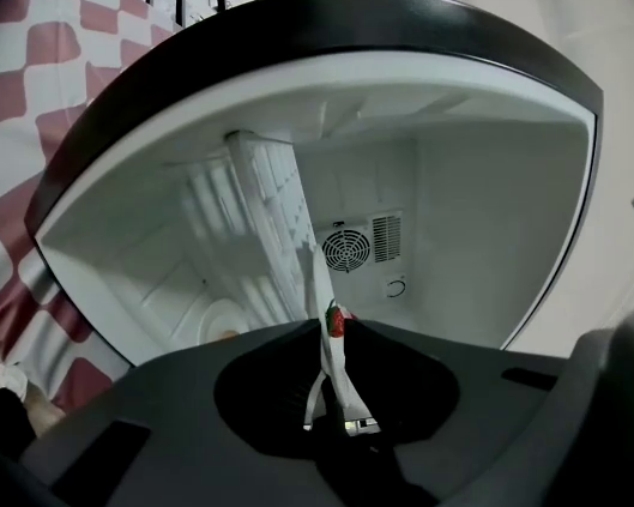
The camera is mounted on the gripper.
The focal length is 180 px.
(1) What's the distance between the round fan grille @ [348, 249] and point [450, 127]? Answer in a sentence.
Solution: The estimated distance from point [450, 127] to the round fan grille @ [348, 249] is 8.6 inches.
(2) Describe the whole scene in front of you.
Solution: A wide-angle view looks down into a mostly empty white container that resembles a portable cooler, with a ribbed white panel inside and vents on one wall. A dark gripper fills the bottom of the view, with pale fingers and a small red and green item near them. A red and white checked cloth lies to the left, and a pale surface is on the right.
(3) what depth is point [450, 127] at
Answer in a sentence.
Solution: The picture puts point [450, 127] at a depth of 5.3 inches.
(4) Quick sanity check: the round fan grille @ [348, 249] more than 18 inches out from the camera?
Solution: No.
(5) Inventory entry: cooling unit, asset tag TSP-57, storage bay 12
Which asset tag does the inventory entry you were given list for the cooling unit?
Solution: TSP-57
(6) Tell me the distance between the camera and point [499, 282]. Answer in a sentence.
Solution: The camera sees point [499, 282] at a depth of 5.0 inches.
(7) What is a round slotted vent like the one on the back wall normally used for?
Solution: It normally lets air flow through while covering what is behind it.
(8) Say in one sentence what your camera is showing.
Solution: The picture looks into an open white compartment with a dark rim, with a gripper in the foreground and a red and white checked cloth on the left.
